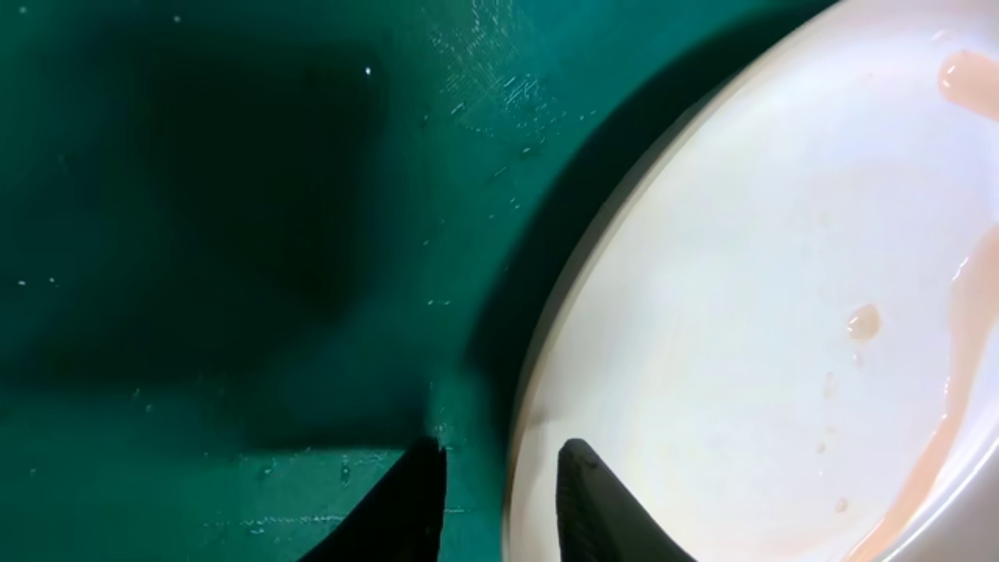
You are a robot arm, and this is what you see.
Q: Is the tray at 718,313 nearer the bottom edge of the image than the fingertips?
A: No.
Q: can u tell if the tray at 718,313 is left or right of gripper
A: Right, no doubt.
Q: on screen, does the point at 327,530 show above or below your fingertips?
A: The point at 327,530 appears below the fingertips in the picture.
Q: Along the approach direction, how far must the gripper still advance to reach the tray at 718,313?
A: Approx. 2.3 centimeters.
